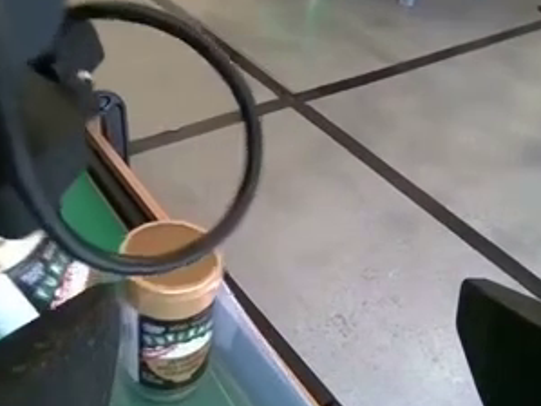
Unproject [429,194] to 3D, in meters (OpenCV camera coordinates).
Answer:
(0.508, -0.026, 1.939)

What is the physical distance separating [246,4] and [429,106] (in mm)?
1094

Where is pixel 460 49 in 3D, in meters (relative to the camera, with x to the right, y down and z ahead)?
(0.870, -0.704, 2.789)

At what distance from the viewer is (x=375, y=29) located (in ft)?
9.332

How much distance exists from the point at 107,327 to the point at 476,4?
3468 mm

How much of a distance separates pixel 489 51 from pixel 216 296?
276.7cm

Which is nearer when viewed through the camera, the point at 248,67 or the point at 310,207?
the point at 310,207

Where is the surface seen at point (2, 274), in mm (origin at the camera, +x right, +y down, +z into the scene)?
(-121, 32, 257)

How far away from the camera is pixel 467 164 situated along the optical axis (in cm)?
209.7

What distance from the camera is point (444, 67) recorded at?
8.622ft

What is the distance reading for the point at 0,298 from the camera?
0.860 ft

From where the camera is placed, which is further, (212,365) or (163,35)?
(163,35)

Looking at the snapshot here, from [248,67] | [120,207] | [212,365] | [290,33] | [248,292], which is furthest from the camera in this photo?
[290,33]

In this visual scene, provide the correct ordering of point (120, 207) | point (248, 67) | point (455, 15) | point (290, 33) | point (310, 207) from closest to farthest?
point (120, 207)
point (310, 207)
point (248, 67)
point (290, 33)
point (455, 15)

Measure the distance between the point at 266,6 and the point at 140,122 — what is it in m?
1.182

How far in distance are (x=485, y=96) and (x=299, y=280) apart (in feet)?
4.412

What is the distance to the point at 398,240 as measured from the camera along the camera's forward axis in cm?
176.3

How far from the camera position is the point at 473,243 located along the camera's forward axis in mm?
1789

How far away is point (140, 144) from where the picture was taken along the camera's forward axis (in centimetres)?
195.8

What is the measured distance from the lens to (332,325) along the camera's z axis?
1.493 m

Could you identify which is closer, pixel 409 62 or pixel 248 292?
pixel 248 292

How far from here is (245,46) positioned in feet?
8.464

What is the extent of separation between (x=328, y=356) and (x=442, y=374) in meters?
0.273
